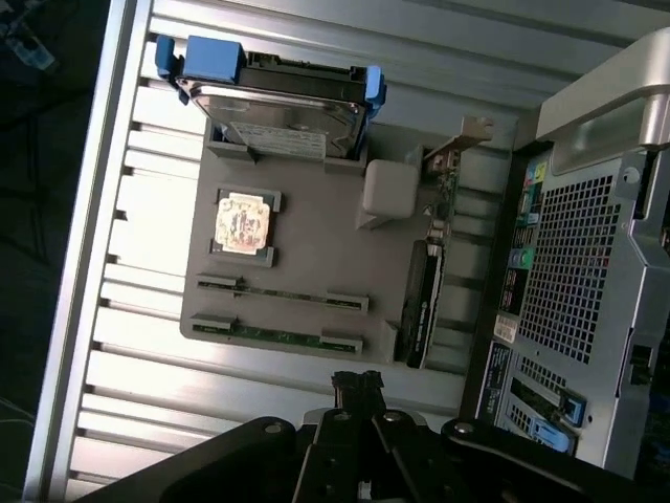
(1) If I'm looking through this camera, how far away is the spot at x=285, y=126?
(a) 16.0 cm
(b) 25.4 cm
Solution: b
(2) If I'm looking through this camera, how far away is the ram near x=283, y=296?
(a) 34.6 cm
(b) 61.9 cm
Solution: a
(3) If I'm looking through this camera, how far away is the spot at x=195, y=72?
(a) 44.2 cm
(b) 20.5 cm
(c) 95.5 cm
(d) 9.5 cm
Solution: b
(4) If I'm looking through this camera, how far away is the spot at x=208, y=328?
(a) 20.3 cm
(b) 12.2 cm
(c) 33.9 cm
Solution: c
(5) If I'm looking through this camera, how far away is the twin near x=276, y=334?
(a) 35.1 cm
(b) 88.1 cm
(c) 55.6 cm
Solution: a
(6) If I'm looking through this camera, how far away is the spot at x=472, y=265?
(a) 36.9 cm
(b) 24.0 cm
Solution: a
